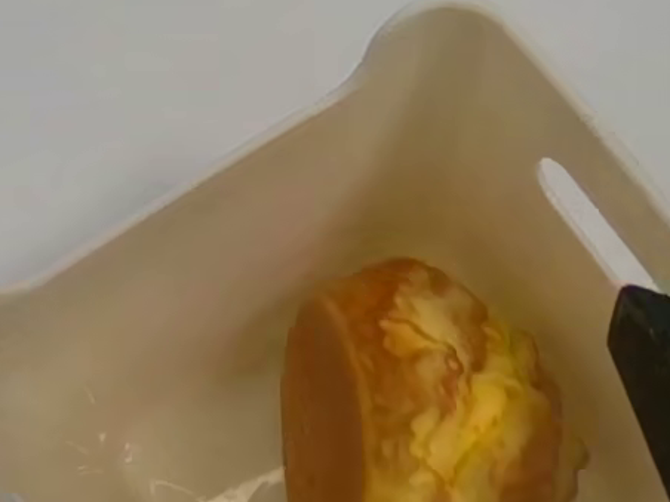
Pick the nearer of the point at (105,280) and the point at (666,185).
Answer: the point at (105,280)
Who is nearer to the camera, the point at (371,406) or the point at (67,134)?
Answer: the point at (371,406)
Depth reading at the point at (230,145)? In centimeters, please.
Answer: approximately 30.6 cm
Tell me the distance from the viewpoint to the point at (473,125). In centimeters, please.
Answer: approximately 19.4 cm
